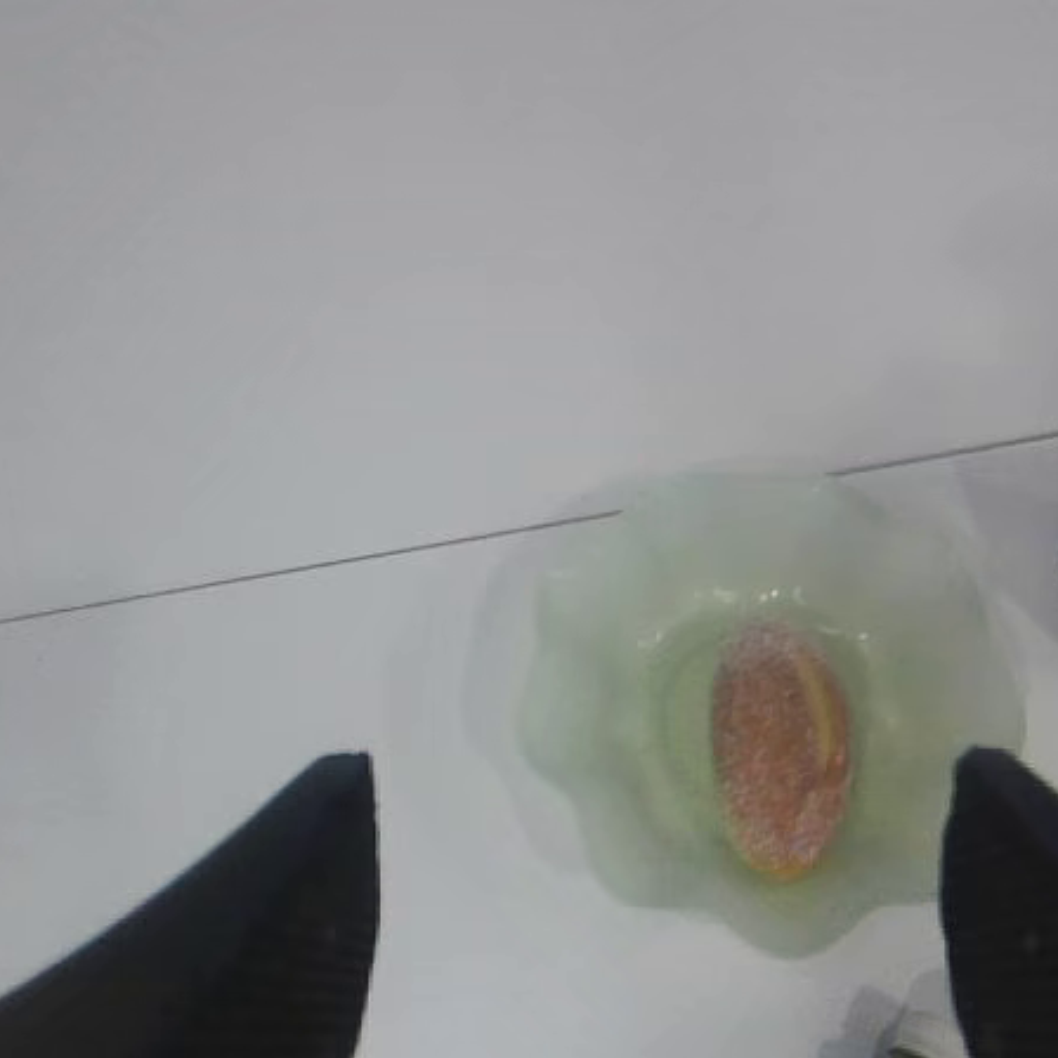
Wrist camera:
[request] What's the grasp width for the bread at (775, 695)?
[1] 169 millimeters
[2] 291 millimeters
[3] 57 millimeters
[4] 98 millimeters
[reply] 3
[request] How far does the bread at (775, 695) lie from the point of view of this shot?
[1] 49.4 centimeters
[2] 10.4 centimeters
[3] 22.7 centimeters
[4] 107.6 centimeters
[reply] 1
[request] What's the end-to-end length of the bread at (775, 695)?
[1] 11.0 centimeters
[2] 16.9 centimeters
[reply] 1
